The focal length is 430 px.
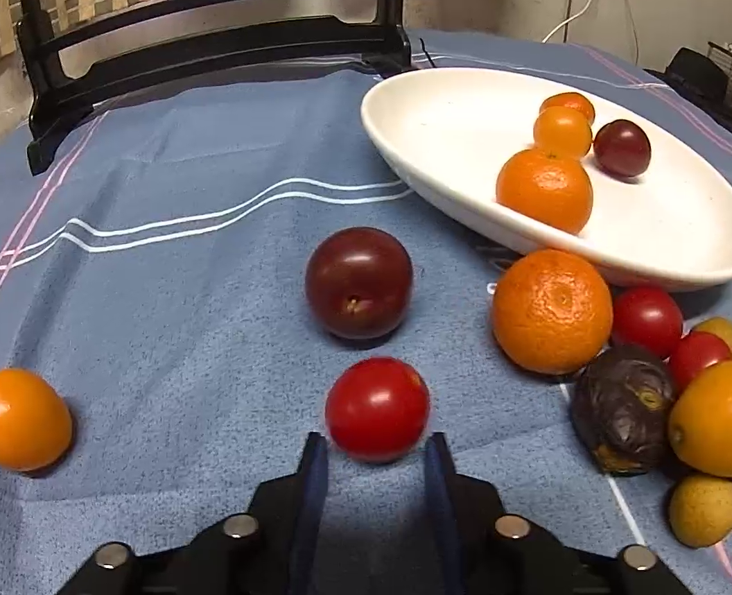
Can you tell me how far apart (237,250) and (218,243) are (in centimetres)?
1.4

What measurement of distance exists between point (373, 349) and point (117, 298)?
0.378ft

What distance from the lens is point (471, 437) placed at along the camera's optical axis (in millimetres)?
125

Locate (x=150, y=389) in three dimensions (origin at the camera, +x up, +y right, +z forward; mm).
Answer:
(-31, -77, 136)

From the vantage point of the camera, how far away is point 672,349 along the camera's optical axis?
13.3 centimetres

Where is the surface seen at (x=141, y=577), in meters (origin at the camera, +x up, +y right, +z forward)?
(-0.053, -0.045, 0.061)

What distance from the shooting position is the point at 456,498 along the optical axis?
8.5cm

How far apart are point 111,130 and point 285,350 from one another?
30.1 cm

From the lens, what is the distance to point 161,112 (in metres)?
0.321

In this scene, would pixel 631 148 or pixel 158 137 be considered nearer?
pixel 631 148

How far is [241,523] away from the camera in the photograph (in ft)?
0.245

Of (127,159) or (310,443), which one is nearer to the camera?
(310,443)

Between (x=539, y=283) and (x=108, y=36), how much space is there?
3.725ft

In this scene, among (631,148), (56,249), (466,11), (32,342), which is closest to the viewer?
(32,342)

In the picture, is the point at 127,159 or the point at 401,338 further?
the point at 127,159

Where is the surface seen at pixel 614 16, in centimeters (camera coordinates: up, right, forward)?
(86.0, 71.7, 89.9)

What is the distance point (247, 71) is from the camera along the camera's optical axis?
393 mm

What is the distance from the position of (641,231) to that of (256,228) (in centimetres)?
20.6

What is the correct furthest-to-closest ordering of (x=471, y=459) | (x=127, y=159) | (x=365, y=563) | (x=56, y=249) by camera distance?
1. (x=127, y=159)
2. (x=56, y=249)
3. (x=471, y=459)
4. (x=365, y=563)

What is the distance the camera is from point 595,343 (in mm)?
128

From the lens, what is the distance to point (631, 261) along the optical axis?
0.441 ft

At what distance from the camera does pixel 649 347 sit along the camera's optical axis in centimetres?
13.5

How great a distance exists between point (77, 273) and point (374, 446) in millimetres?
170
